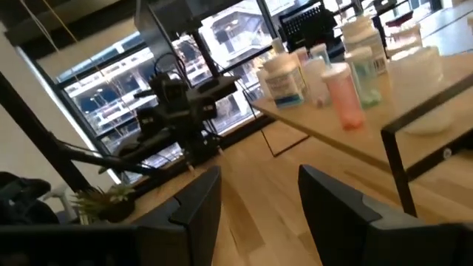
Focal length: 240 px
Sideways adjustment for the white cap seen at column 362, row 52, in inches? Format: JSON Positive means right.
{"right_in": 4.5}
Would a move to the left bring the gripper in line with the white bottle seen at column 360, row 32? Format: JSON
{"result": false}
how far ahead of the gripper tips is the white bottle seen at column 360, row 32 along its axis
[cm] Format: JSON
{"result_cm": 25.3}
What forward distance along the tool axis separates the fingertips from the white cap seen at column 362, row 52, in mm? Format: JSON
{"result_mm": 168}
